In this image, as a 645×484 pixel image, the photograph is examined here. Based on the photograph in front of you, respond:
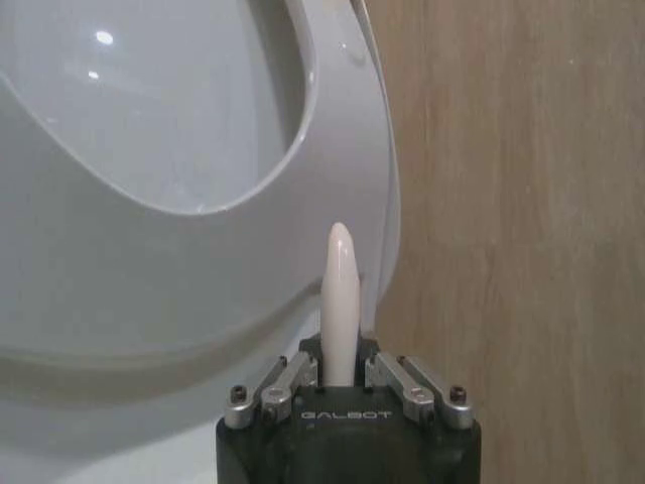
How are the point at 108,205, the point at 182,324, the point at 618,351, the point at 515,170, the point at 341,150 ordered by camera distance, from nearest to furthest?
1. the point at 108,205
2. the point at 182,324
3. the point at 341,150
4. the point at 618,351
5. the point at 515,170

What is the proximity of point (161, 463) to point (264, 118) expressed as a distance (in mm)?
217

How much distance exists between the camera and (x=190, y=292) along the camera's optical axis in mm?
199

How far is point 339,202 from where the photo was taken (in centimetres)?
26.4

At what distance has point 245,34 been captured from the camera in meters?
0.306

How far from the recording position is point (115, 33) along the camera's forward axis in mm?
236

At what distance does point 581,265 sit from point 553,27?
258 millimetres

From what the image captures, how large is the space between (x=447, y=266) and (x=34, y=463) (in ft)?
1.777

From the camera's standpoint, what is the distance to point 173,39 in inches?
10.41

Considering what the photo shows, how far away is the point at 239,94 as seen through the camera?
0.960ft

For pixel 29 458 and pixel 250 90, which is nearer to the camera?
pixel 29 458

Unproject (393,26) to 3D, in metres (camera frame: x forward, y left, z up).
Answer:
(0.678, -0.142, 0.341)

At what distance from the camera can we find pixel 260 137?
293mm

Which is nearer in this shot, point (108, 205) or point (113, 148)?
point (108, 205)

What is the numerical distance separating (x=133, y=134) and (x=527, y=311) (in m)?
0.511

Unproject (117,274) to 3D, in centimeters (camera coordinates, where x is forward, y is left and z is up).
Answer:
(17.2, 11.1, -1.2)

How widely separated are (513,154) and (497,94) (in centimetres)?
8.1

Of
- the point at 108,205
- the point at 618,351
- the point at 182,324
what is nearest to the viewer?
the point at 108,205

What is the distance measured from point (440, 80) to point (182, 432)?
1.906 feet

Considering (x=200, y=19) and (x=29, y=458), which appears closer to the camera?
(x=29, y=458)

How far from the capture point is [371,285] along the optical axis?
0.306 meters

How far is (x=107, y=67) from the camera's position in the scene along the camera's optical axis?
0.751 ft

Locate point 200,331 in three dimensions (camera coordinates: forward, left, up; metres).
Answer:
(0.208, 0.081, -0.042)
